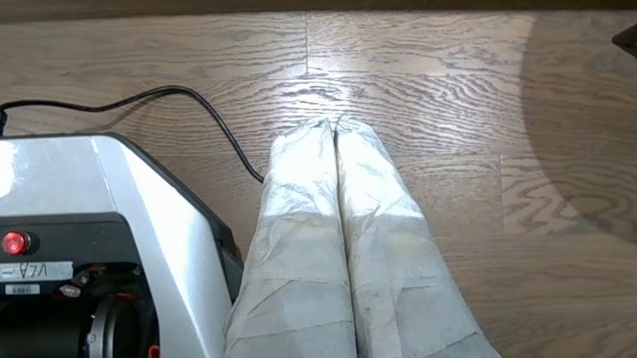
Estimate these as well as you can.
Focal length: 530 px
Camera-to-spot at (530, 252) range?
Looks like 850 mm.
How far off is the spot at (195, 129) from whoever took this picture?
I'd estimate 849 mm.
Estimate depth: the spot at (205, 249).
Depth: 602 mm.
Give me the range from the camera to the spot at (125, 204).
Depth: 589 mm.
